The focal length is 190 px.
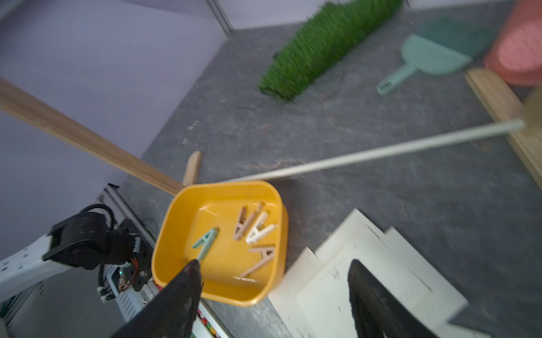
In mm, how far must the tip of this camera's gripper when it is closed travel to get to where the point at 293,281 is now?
230

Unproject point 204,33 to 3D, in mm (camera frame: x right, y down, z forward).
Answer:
(-268, -481, 745)

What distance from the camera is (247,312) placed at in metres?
0.300

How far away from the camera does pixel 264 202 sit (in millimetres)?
362

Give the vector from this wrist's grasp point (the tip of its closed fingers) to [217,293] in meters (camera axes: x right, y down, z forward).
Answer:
(-0.079, 0.123, 0.178)

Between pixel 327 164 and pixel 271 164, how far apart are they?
0.115 metres

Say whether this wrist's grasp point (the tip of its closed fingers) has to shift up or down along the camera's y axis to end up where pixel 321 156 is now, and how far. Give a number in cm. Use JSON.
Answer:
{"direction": "up", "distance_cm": 6.5}

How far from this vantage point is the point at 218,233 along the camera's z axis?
38.0 centimetres

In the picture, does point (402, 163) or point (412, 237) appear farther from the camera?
point (402, 163)

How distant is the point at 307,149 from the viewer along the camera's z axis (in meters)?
0.383

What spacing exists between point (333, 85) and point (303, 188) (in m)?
0.236

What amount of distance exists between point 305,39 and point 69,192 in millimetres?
798

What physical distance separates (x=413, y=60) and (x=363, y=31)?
12.9 centimetres

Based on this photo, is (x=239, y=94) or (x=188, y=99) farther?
(x=188, y=99)

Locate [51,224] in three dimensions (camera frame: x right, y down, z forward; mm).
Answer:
(-657, 167, 564)

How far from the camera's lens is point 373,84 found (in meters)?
0.387

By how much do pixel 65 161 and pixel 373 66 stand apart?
0.854 meters

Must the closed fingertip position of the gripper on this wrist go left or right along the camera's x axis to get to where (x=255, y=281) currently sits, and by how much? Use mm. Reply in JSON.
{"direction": "left", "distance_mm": 29}

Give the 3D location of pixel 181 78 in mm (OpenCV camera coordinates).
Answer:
(-348, -306, 722)

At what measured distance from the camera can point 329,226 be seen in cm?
30.5

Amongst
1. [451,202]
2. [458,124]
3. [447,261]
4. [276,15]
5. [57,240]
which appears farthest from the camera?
[276,15]

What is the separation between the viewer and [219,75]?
66.5cm

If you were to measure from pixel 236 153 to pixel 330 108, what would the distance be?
23.3 cm

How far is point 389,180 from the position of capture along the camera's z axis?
297 millimetres

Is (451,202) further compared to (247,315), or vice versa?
(247,315)

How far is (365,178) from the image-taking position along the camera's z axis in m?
0.313

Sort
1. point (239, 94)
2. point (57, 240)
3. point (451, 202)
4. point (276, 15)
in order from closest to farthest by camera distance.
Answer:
point (451, 202)
point (57, 240)
point (239, 94)
point (276, 15)
